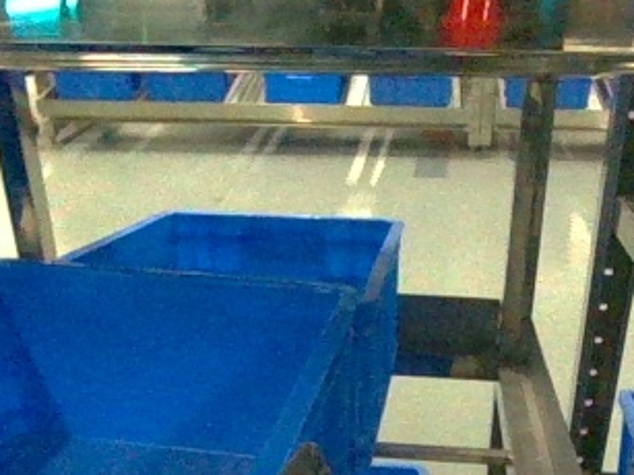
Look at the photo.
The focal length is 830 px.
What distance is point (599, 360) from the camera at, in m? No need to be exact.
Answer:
around 0.98 metres
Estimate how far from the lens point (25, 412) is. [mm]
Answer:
around 718 millimetres
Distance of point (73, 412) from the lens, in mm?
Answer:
around 719 millimetres
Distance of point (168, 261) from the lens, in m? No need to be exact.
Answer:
around 1.03 metres
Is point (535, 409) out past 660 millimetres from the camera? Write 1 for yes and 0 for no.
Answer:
1
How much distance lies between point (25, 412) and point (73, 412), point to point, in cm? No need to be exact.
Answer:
around 4 centimetres
